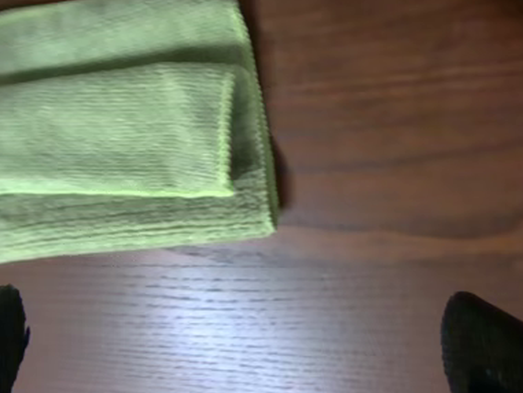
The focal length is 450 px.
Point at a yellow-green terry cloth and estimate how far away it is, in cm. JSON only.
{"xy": [58, 136], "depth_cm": 21.7}
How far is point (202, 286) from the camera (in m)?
0.23
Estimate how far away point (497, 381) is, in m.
0.08
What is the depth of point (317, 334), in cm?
22.1
